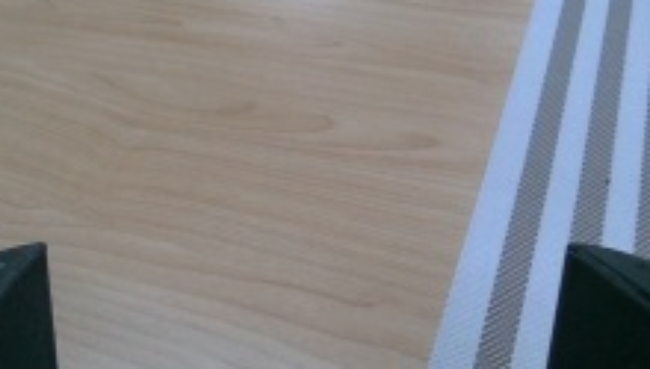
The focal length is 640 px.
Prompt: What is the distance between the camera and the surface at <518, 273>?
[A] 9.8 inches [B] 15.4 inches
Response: [A]

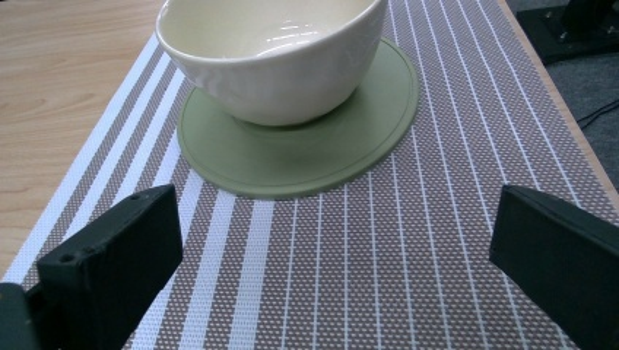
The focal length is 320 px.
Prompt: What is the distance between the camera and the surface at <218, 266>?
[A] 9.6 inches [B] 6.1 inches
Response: [B]

